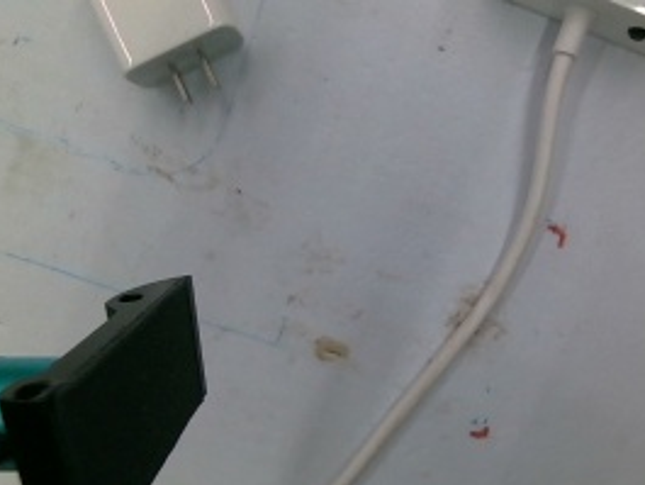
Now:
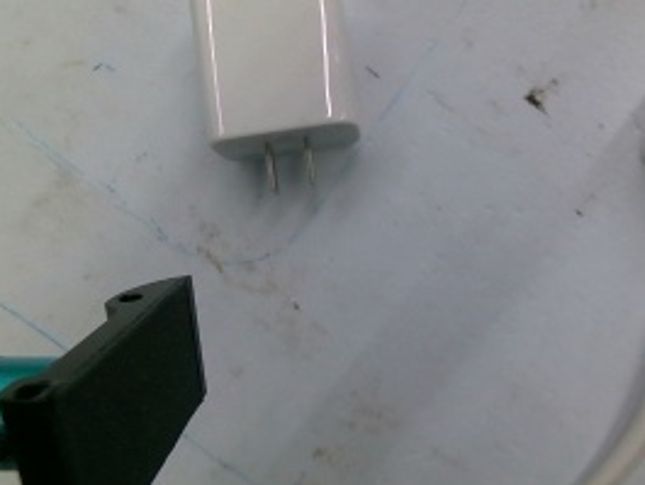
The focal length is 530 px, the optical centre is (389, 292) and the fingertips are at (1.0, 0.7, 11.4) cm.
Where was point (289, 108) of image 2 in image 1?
[177, 27]
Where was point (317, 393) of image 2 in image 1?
[275, 254]
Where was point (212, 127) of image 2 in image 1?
[122, 62]
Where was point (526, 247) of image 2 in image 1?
[406, 90]
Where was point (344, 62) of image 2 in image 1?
out of view
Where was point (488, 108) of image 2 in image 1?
out of view
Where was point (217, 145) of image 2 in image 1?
[129, 75]
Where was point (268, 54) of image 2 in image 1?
out of view
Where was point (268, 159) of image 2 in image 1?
[176, 77]
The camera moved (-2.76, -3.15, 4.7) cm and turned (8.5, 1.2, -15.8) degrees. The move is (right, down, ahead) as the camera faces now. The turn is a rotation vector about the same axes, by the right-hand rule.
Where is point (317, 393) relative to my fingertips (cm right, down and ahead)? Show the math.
Match in image 1: (275, 254)
Lens distortion: small
Corrected for the turn = (275, 254) rotated by (-8.5, -1.2, 15.8) degrees = (268, 301)
Shift in y = 301 - 393 = -92 px
Pixels from centre = 301 - 292 = 9 px
Depth = (focal length * move down - pixels from centre * move ahead) / shift = (530 * (-3.15) - 9 * 4.7) / (-92) = (-1669.5 - 42.3) / (-92) = -1711.8 / (-92) = 18.6 cm
Right of the camera = (x - centre x) * depth / focal length = (317 - 389) * 18.6 / 530 = -2.5 cm
Down from the camera = (y - centre y) * depth / focal length = (393 - 292) * 18.6 / 530 = 3.5 cm
Offset = (right, down, depth) - fingertips = (-2.5, 3.5, 18.6) - (1.0, 0.7, 11.4) = (-3.5, 2.8, 7.2) cm
Between the fingers? no
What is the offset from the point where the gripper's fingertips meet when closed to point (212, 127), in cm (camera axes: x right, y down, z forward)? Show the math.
Match in image 1: (122, 62)
Lens distortion: small, but there's too little parallax to triangulate reliably
Depth by eye ~ 15.8 cm
Right of the camera = (x - centre x) * depth / focal length = (212 - 389) * 15.8 / 530 = -5.3 cm
Down from the camera = (y - centre y) * depth / focal length = (127 - 292) * 15.8 / 530 = -4.9 cm
Offset = (right, down, depth) - fingertips = (-5.3, -4.9, 15.8) - (1.0, 0.7, 11.4) = (-6.3, -5.6, 4.4) cm
Between the fingers? no
